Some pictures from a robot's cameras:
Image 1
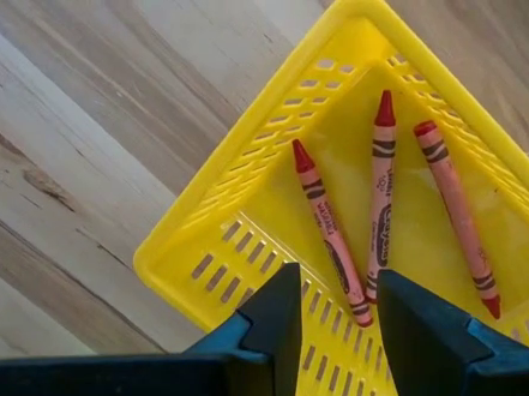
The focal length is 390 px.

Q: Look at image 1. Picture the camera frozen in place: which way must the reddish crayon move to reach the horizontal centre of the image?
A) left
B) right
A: A
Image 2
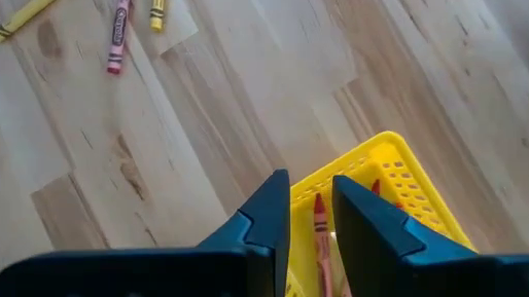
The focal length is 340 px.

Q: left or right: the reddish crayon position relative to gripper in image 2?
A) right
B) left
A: B
